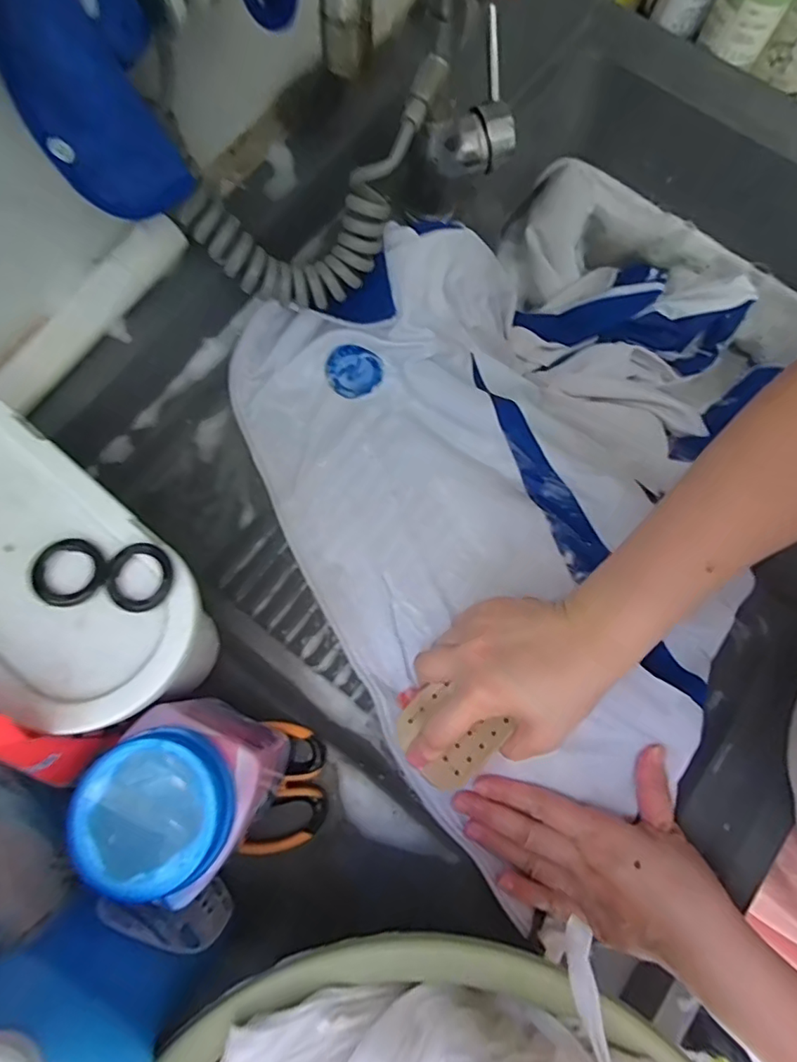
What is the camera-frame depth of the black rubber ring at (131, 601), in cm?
26.4
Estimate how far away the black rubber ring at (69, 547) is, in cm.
26.2
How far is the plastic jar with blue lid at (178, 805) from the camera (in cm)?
31.7
